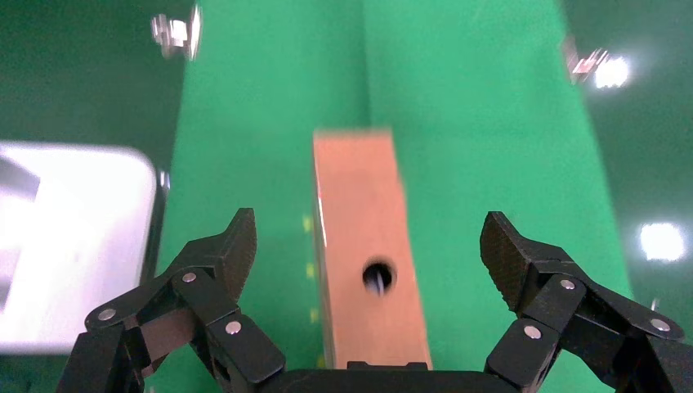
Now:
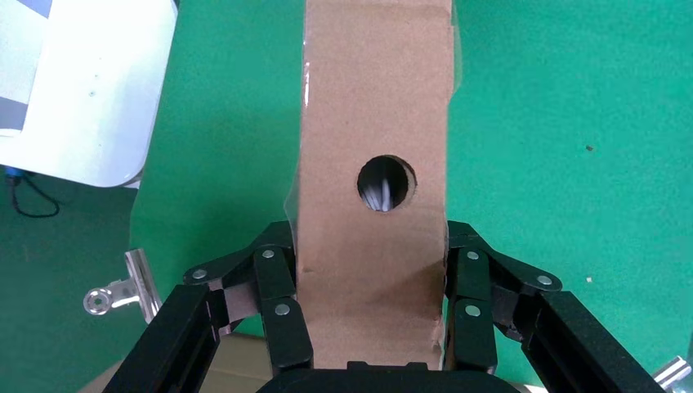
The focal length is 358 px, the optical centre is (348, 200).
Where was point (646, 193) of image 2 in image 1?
[573, 248]
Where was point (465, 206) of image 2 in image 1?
[437, 291]
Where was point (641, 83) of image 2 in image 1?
[537, 169]
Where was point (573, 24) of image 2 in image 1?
[476, 138]
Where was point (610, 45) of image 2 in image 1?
[507, 147]
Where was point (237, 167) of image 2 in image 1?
[240, 299]
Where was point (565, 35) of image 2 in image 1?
[473, 146]
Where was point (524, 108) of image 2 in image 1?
[460, 203]
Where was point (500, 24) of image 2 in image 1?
[424, 148]
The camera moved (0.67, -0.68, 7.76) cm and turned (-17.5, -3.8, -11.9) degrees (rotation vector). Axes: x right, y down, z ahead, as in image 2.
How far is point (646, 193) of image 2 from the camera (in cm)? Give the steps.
Same point in image 1: (573, 248)
Lens distortion: small
Without the rotation = (573, 248) rotated by (17.5, 3.8, 11.9) degrees = (600, 188)
Parallax in x = 600 - 646 = -46 px
Pixels from centre = 600 - 348 = 252 px
Depth = (focal length * move right - pixels from centre * move ahead) / parallax = (358 * 0.67 - 252 * 7.76) / (-46) = (239.86 - 1955.52) / (-46) = -1715.66 / (-46) = 37.3 cm
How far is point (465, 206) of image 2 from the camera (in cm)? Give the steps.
Same point in image 1: (437, 291)
Lens distortion: small
Without the rotation = (437, 291) rotated by (17.5, 3.8, 11.9) degrees = (450, 199)
Parallax in x = 450 - 465 = -15 px
Pixels from centre = 450 - 348 = 102 px
Depth = (focal length * move right - pixels from centre * move ahead) / parallax = (358 * 0.67 - 102 * 7.76) / (-15) = (239.86 - 791.52) / (-15) = -551.66 / (-15) = 36.8 cm
